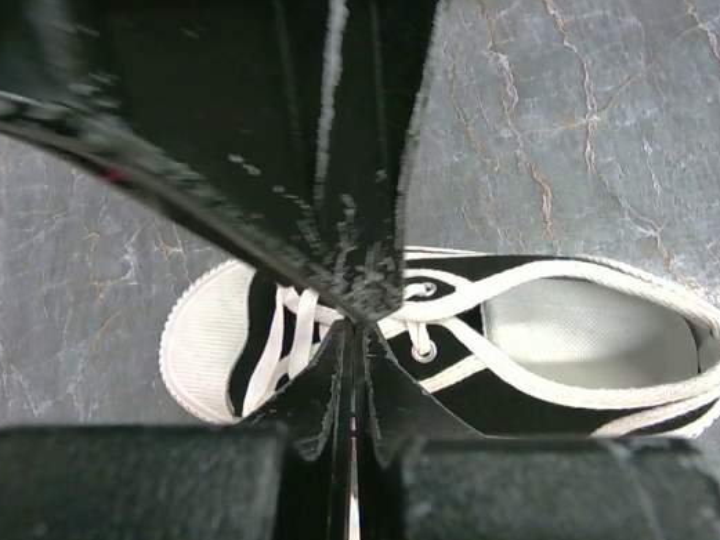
lens-to-shoe near column 534, row 402 distance: 0.185 m.
